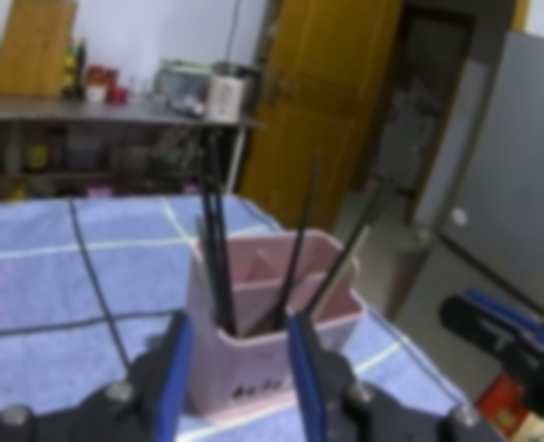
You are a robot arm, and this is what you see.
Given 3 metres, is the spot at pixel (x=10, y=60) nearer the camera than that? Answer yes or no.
yes
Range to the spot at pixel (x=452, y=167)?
~2.72 metres
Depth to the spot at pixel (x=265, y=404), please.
~0.31 metres
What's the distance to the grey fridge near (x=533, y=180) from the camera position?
~0.88 metres
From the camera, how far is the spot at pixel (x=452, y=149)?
~2.70 metres
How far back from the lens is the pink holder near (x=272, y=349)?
~0.26 metres
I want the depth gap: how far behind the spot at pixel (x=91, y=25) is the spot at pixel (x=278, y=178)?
~0.57 metres
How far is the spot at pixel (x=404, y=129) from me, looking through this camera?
~3.71 metres
